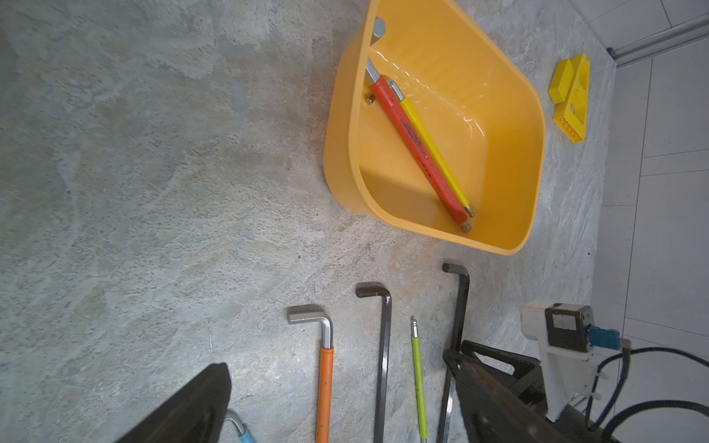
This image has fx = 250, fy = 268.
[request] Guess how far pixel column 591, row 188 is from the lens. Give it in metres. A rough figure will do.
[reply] approx. 0.53 metres
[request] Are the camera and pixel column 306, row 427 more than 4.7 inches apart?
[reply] yes
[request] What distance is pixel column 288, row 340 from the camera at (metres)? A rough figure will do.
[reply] approx. 0.20 metres
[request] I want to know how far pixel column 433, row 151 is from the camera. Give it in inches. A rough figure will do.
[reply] approx. 10 inches
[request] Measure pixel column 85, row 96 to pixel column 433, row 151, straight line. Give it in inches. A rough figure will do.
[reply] approx. 11 inches
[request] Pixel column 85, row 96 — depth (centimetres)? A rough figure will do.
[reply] approx. 14 centimetres
